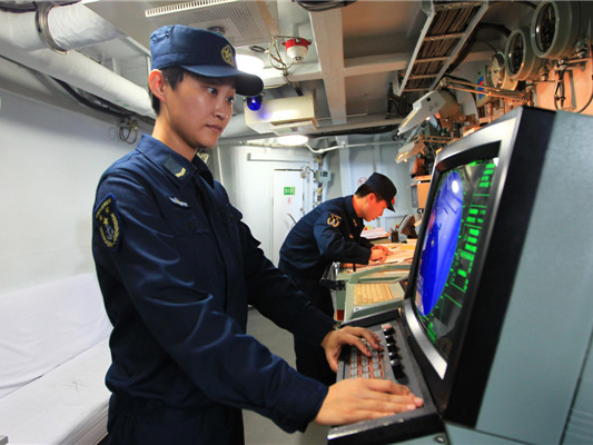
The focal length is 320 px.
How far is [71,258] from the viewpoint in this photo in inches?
121

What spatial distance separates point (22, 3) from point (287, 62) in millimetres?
1883

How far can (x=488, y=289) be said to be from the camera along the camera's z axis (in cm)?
43

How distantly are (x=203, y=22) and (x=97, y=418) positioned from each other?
239cm

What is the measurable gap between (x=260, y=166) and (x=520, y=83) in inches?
175

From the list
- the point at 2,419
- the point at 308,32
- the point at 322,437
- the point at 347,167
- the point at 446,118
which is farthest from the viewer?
the point at 347,167

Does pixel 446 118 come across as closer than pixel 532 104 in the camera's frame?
No

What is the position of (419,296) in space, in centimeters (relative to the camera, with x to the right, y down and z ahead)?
(32, 19, 84)

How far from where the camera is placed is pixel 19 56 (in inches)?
79.1

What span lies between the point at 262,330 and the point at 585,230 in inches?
171

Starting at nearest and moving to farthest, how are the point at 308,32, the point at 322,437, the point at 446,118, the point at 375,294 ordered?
the point at 375,294
the point at 322,437
the point at 308,32
the point at 446,118

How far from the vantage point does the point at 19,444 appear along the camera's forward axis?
5.35ft

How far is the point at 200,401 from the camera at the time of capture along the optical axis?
827mm

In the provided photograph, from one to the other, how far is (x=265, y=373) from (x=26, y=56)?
253 centimetres

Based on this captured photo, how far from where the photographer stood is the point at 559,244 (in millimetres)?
417

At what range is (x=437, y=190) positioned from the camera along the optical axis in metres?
0.85

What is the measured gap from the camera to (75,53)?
7.46 feet

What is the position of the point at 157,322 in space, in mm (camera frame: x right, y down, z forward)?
(-289, 207, 666)

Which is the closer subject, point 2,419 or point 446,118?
point 2,419

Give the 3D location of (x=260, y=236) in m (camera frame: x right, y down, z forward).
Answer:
(-0.67, 0.26, 6.04)

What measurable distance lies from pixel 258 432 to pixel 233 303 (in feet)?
6.83

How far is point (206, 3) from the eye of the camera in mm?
1637

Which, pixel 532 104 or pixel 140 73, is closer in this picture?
pixel 532 104
